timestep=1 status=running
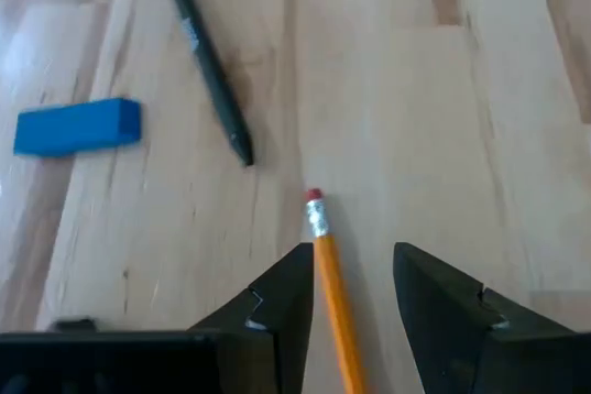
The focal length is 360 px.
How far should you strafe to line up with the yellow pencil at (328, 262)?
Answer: Left 1.0 centimeters
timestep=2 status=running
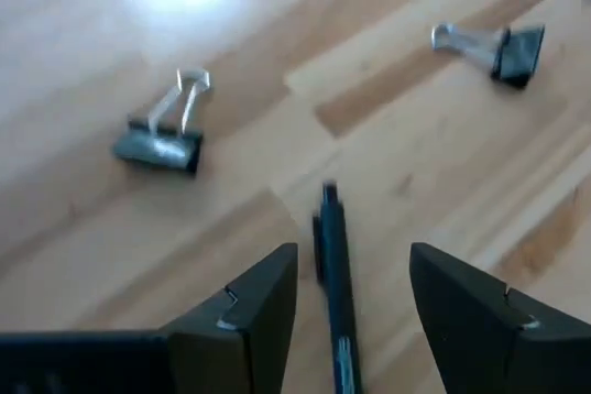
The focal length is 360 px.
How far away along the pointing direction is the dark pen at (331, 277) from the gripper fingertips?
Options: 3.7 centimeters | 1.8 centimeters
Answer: 3.7 centimeters
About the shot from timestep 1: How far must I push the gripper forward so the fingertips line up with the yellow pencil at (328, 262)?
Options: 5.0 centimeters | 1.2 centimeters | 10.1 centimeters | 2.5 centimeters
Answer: 2.5 centimeters
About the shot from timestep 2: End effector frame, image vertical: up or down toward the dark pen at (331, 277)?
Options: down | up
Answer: down
